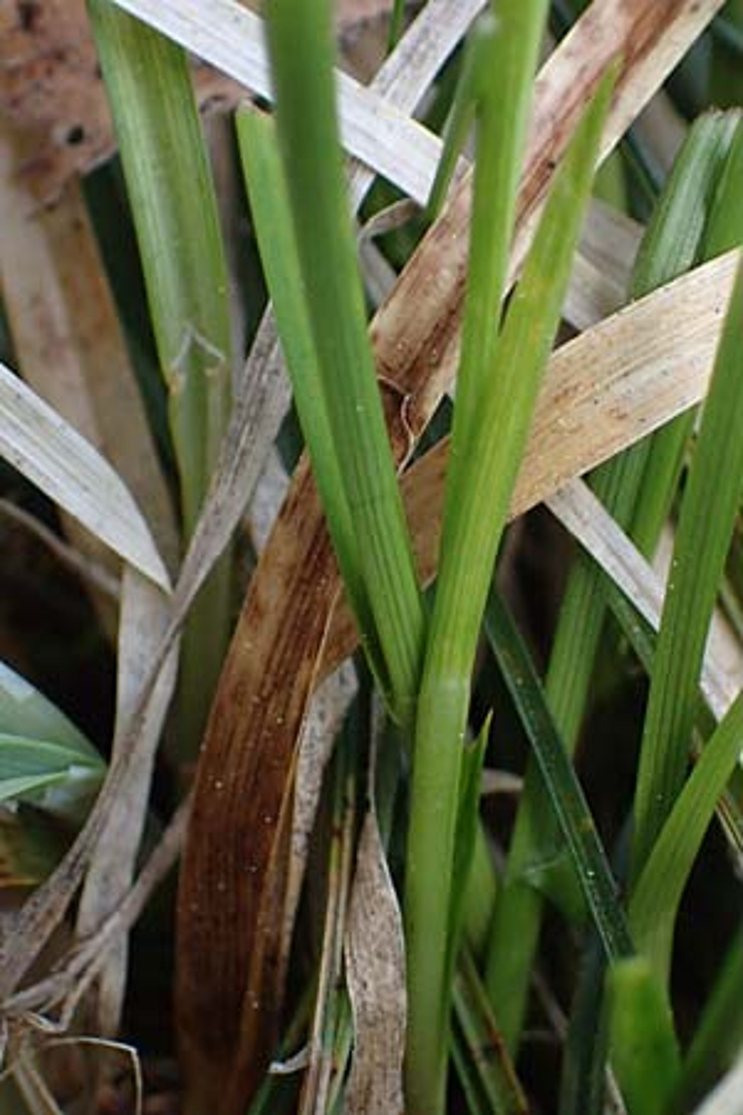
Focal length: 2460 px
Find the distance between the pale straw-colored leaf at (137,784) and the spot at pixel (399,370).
About 57mm
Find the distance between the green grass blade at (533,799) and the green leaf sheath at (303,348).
About 62mm
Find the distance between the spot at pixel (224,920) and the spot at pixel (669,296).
About 79mm
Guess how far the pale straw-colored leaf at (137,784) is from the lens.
About 260mm
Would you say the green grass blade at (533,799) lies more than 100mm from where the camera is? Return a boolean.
True
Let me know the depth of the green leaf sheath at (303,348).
About 215mm
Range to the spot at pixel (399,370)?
About 234mm
